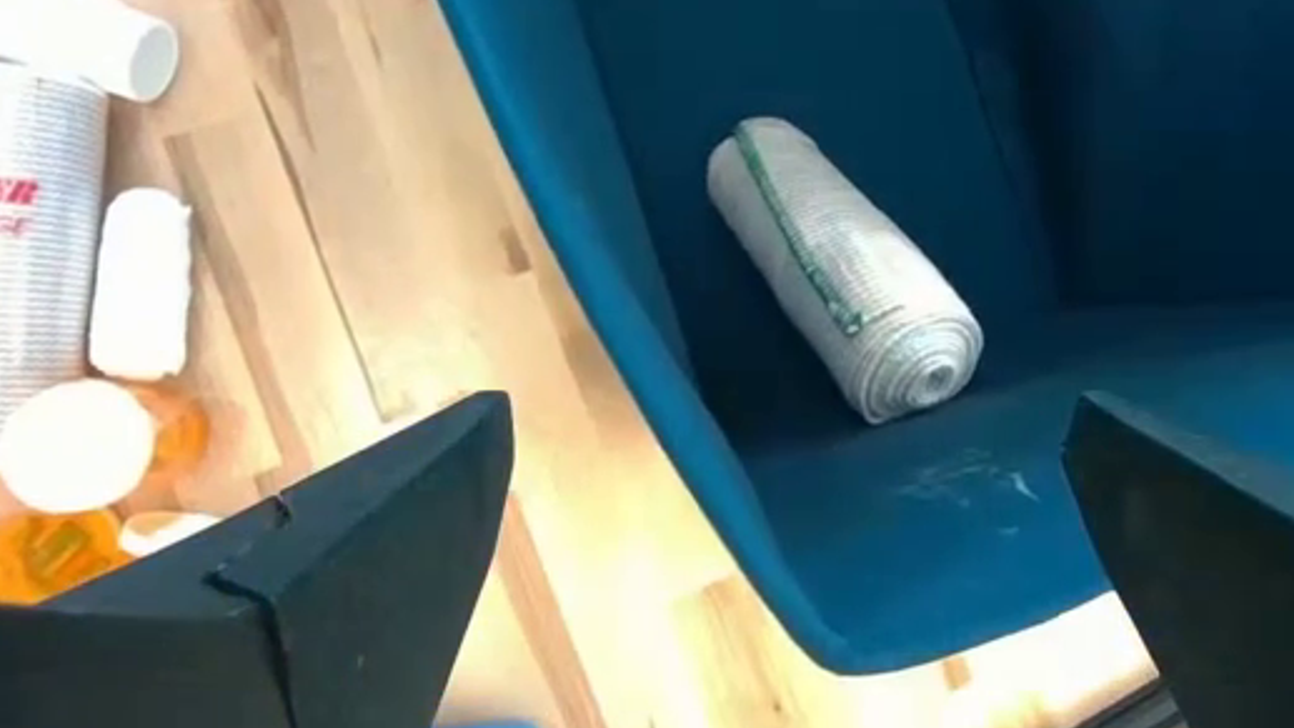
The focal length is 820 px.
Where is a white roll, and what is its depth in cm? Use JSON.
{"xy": [874, 308], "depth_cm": 28.9}
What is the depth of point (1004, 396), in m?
0.289
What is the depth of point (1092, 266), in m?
0.412
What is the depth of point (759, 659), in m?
0.404
